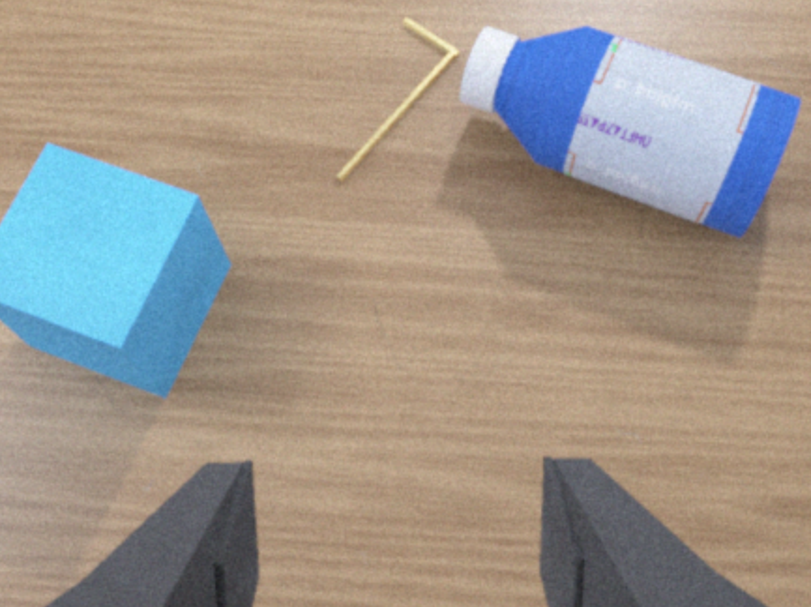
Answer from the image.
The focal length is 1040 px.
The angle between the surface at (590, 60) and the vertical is 89 deg.
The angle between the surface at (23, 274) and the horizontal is 0 deg.
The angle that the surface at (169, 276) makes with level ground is 89 deg.
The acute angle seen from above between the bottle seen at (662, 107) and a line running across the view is 24 deg.
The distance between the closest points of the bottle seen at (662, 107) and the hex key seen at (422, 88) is 0.02 m.
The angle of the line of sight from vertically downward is 21 deg.
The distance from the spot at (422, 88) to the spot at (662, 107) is 0.11 m.
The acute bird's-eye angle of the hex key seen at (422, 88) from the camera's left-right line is 51 deg.
